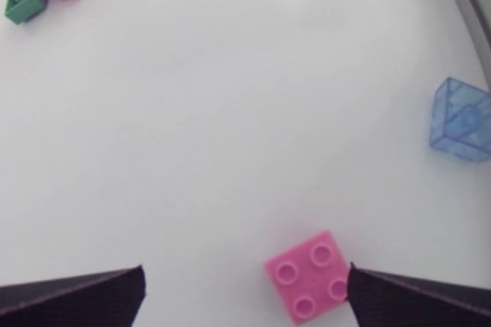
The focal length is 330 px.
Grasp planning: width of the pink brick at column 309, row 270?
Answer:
Around 0.031 m, I'd say.
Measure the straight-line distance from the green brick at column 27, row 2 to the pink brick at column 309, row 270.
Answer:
Approximately 0.270 m.
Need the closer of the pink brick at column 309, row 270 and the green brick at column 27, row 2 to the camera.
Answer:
Closer: the pink brick
